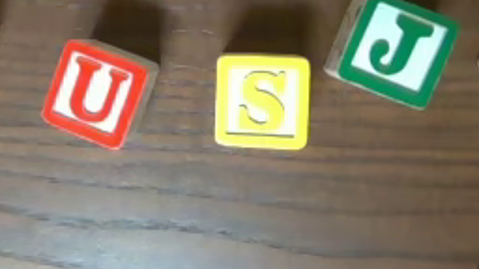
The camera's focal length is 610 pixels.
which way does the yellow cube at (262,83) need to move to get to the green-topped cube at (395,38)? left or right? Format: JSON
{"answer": "right"}
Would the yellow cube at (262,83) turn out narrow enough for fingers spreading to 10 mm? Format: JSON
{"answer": false}
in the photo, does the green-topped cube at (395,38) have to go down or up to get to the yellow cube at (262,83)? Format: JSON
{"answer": "down"}
